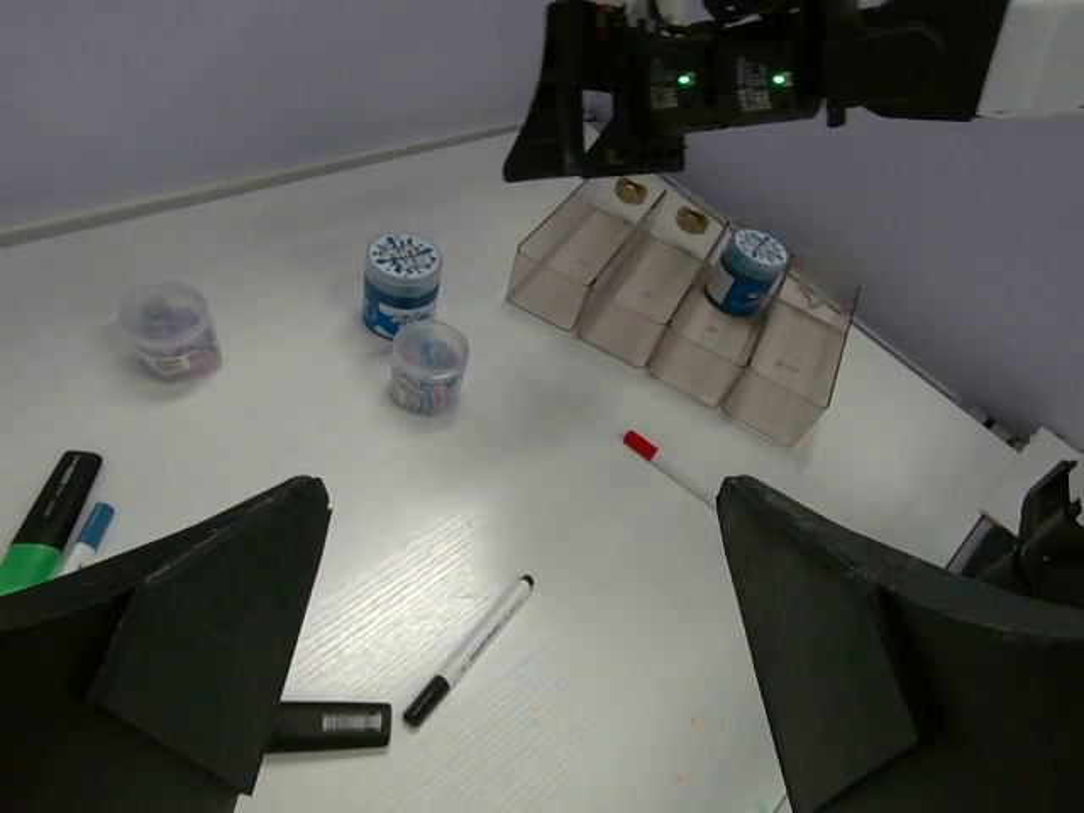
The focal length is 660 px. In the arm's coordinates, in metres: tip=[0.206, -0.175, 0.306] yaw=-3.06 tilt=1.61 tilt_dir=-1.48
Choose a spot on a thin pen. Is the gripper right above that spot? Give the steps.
Thin pen: pixel (471, 651)
Spot straight below the gripper: (416, 788)
Error right in the picture ≈ 0.024 m
Error up in the picture ≈ 0.077 m
Picture right, in the arm's axes = (cos(yaw), sin(yaw)) = (cos(-3.06), sin(-3.06)) = (-0.997, -0.082)
Picture up, in the arm's axes = (-sin(yaw), cos(yaw)) = (0.082, -0.997)
Move = error right × picture right + error up × picture up = 0.024 × (-0.997, -0.082) + 0.077 × (0.082, -0.997) = (-0.018, -0.079) m
Goal = tip + move = (0.206, -0.175) + (-0.018, -0.079) = (0.188, -0.254) m
Length of the move = √((-0.018)² + (-0.079)²) = 0.081 m
Lined up (within 0.02 m)? 0.081 ≥ 0.02, so no
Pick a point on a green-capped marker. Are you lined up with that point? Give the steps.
Green-capped marker: pixel (48, 520)
Spot straight below the gripper: (416, 788)
Error right in the picture ≈ -0.241 m
Error up in the picture ≈ 0.129 m
Picture right, in the arm's axes = (cos(yaw), sin(yaw)) = (cos(-3.06), sin(-3.06)) = (-0.997, -0.082)
Picture up, in the arm's axes = (-sin(yaw), cos(yaw)) = (0.082, -0.997)
Move = error right × picture right + error up × picture up = -0.241 × (-0.997, -0.082) + 0.129 × (0.082, -0.997) = (0.251, -0.109) m
Goal = tip + move = (0.206, -0.175) + (0.251, -0.109) = (0.457, -0.284) m
Length of the move = √(0.251² + (-0.109)²) = 0.274 m
Lined up (within 0.02 m)? 0.274 ≥ 0.02, so no
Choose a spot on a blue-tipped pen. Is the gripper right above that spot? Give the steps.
Blue-tipped pen: pixel (90, 530)
Spot straight below the gripper: (416, 788)
Error right in the picture ≈ -0.219 m
Error up in the picture ≈ 0.128 m
Picture right, in the arm's axes = (cos(yaw), sin(yaw)) = (cos(-3.06), sin(-3.06)) = (-0.997, -0.082)
Picture up, in the arm's axes = (-sin(yaw), cos(yaw)) = (0.082, -0.997)
Move = error right × picture right + error up × picture up = -0.219 × (-0.997, -0.082) + 0.128 × (0.082, -0.997) = (0.229, -0.110) m
Goal = tip + move = (0.206, -0.175) + (0.229, -0.110) = (0.435, -0.285) m
Length of the move = √(0.229² + (-0.110)²) = 0.254 m
Lined up (within 0.02 m)? 0.254 ≥ 0.02, so no
